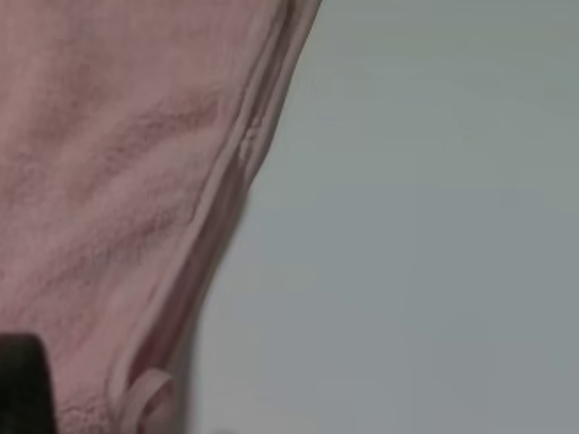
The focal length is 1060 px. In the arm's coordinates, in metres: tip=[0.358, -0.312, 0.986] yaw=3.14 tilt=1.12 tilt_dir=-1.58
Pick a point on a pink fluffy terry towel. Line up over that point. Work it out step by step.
Pink fluffy terry towel: pixel (23, 142)
Going straight down, the gripper lands: below the picture
Offset right in the picture ≈ -0.170 m
Offset up in the picture ≈ 0.250 m
Picture right, in the arm's axes = (cos(yaw), sin(yaw)) = (cos(3.14), sin(3.14)) = (-1.000, 0.002)
Picture up, in the arm's axes = (-sin(yaw), cos(yaw)) = (-0.002, -1.000)
Move = offset right × picture right + offset up × picture up = -0.170 × (-1.000, 0.002) + 0.250 × (-0.002, -1.000) = (0.170, -0.250) m
Goal = tip + move = (0.358, -0.312) + (0.170, -0.250) = (0.528, -0.562) m
Distance to move = √(0.170² + (-0.250)²) = 0.302 m
Lined up before moving (within 0.02 m)? 0.302 ≥ 0.02, so no
